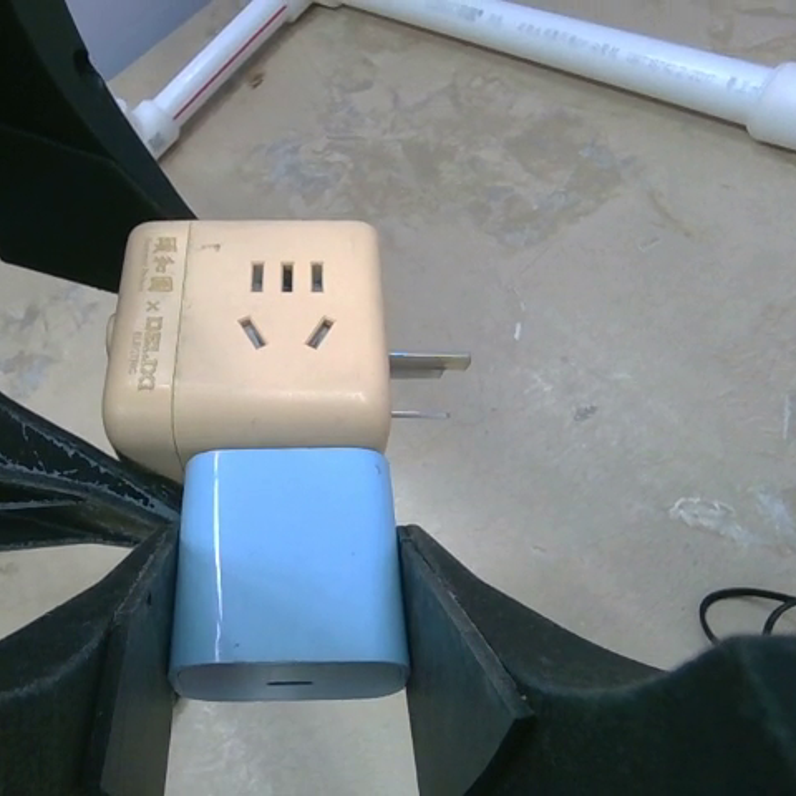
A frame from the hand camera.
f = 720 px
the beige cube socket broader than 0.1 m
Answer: no
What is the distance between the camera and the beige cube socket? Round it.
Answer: The camera is 0.15 m from the beige cube socket.
